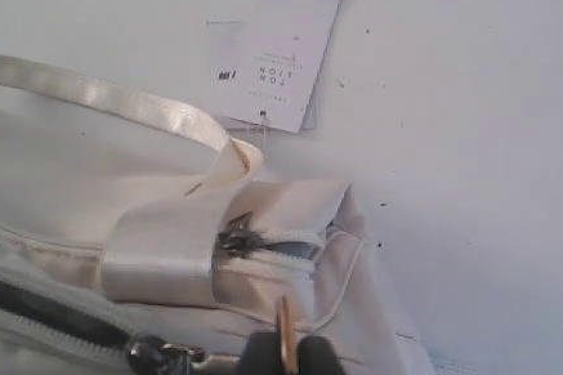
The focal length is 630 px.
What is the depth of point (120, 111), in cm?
38.8
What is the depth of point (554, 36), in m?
0.349
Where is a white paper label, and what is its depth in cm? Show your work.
Pixel: (281, 41)
Endpoints: (246, 28), (324, 52)
Apparent size = sqrt((324 - 246)^2 + (52 - 28)^2) = 82 px
Physical size ≈ 5.0 cm
Depth = focal length * physical size / apparent size = 630 * 5.0 / 82 = 38.4 cm
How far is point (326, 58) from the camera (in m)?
0.370
